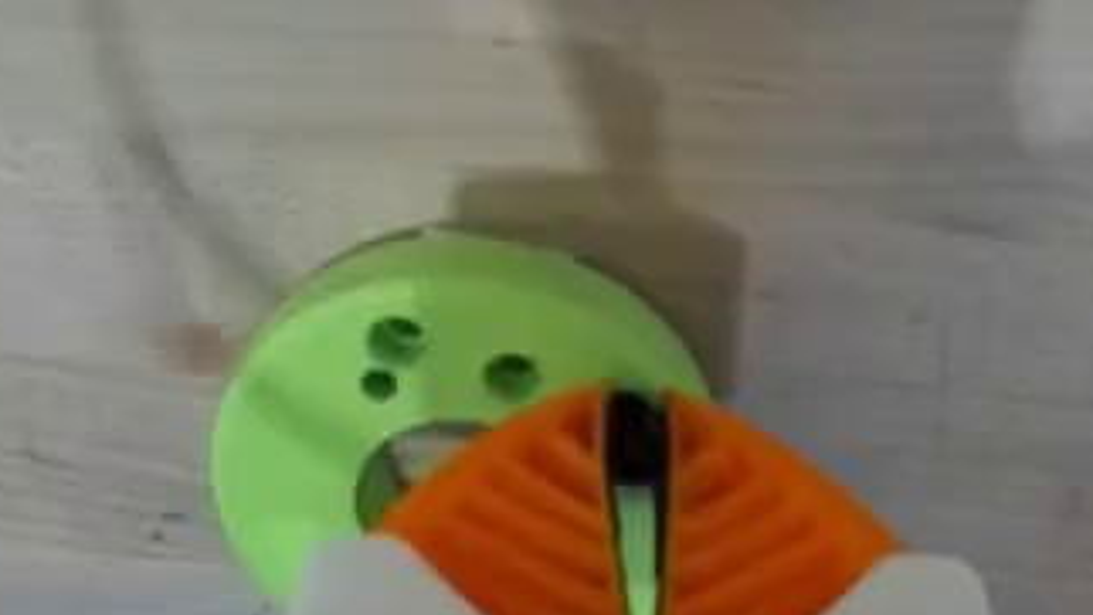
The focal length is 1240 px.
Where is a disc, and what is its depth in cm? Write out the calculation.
Position in the image: (453, 324)
Opposite edges: (211, 478), (614, 283)
Span in pixels = sqrt((614 - 211)^2 + (478 - 283)^2) = 448 px
Real span ≈ 7.7 cm
Depth = focal length * real span / span in pixels = 1240 * 7.7 / 448 = 21.3 cm
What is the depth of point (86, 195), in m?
0.207
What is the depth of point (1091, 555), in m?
0.240
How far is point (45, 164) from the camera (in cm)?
20.4
